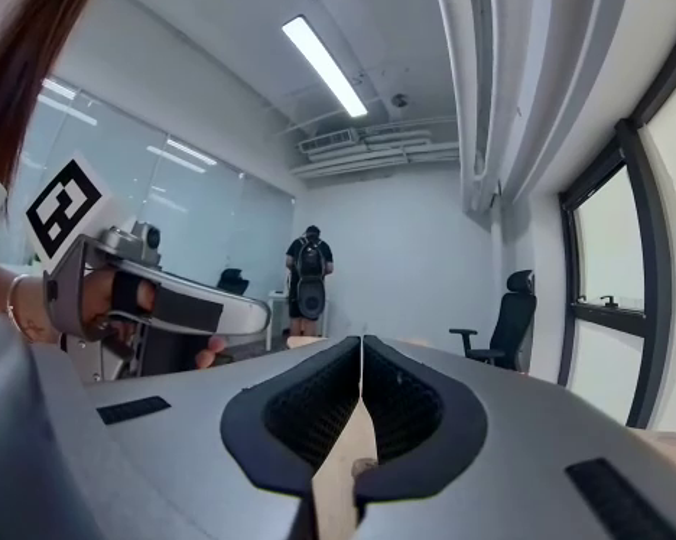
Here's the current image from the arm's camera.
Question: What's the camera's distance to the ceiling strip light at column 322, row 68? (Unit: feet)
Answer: 4.6 ft.

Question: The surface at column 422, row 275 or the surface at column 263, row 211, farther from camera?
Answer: The surface at column 263, row 211.

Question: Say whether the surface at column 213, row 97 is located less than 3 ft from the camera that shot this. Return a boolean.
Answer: False

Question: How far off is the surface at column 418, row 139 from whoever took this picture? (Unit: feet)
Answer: 7.6 ft.

